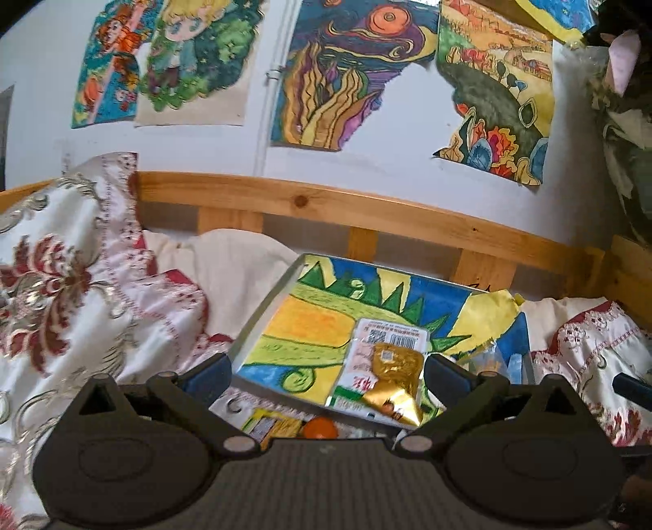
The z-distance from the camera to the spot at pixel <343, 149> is 0.492 m.
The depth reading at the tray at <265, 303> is 0.399 m.
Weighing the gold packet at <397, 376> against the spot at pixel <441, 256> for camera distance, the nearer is the gold packet at <397, 376>.
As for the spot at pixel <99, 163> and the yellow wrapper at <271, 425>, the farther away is the spot at pixel <99, 163>.
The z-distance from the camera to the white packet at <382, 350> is 0.352 m.
